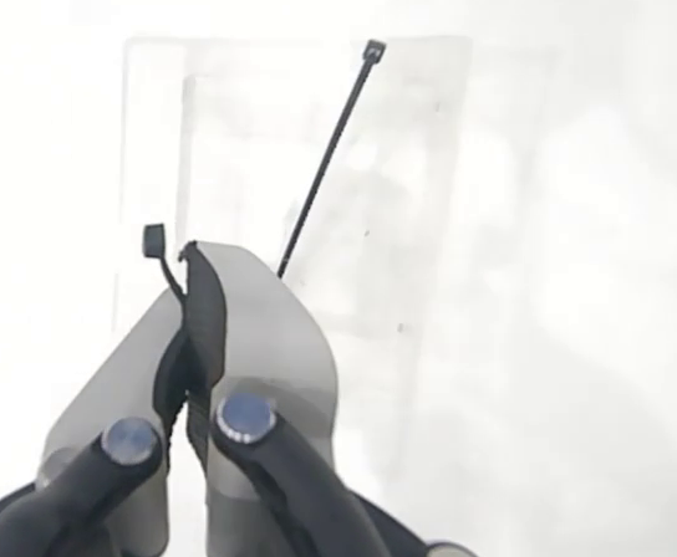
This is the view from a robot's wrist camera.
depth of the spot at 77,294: 21.3 cm
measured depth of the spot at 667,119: 18.5 cm
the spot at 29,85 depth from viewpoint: 20.0 cm
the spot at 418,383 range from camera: 20.5 cm
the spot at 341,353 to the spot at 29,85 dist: 15.8 cm
